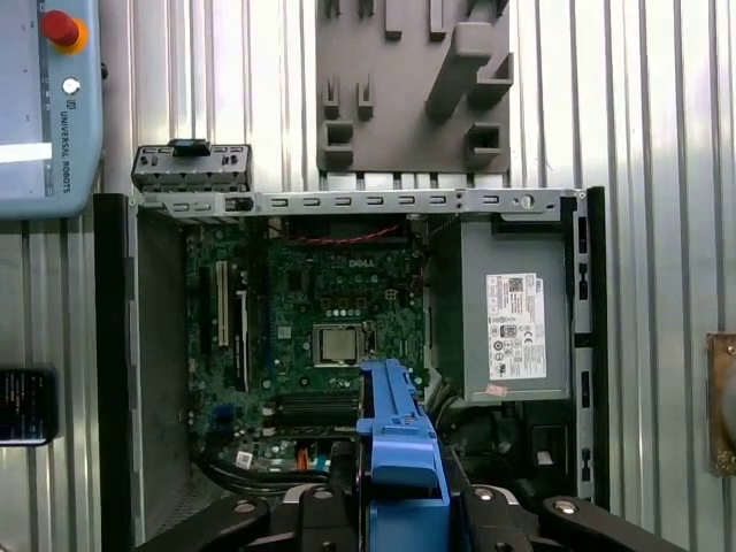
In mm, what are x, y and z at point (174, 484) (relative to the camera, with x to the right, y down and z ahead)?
(-182, 190, 423)

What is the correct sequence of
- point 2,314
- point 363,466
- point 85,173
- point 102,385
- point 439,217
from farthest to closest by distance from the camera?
point 2,314
point 85,173
point 439,217
point 102,385
point 363,466

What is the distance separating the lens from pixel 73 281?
47.9 centimetres

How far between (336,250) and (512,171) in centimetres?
21.1

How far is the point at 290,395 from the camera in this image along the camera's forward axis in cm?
46.5

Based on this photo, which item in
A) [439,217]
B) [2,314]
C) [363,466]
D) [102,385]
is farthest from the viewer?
[2,314]

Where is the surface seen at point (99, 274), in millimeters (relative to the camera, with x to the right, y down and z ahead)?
(-184, -5, 309)

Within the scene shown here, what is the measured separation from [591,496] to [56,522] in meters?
0.525

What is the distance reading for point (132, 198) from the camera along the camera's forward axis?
1.040ft

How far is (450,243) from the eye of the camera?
37.3 cm

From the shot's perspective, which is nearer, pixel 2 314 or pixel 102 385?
pixel 102 385

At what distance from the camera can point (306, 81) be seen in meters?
0.488

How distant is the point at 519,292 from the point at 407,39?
1.020ft

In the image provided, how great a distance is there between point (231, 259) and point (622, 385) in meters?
0.445

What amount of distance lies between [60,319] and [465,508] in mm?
510

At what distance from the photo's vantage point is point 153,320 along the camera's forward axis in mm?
357

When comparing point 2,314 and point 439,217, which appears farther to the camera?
point 2,314

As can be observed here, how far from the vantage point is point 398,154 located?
1.586ft

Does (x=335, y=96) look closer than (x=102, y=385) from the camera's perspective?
No

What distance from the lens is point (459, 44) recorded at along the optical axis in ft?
1.134

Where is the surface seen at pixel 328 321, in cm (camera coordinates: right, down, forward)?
(-4.1, 4.1, 46.7)

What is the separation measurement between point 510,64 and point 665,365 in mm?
366

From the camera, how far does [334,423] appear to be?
459mm
